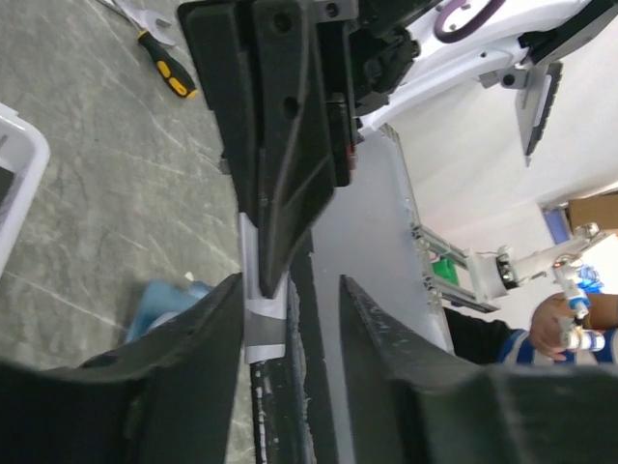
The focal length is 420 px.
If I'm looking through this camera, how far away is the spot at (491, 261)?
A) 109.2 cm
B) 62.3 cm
A
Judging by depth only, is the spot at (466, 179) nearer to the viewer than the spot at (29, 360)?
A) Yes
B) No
B
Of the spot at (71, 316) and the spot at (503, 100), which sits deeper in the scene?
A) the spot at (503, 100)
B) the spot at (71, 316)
A
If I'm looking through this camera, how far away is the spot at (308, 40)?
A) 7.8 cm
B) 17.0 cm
B
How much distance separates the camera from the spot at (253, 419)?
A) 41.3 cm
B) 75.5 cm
A
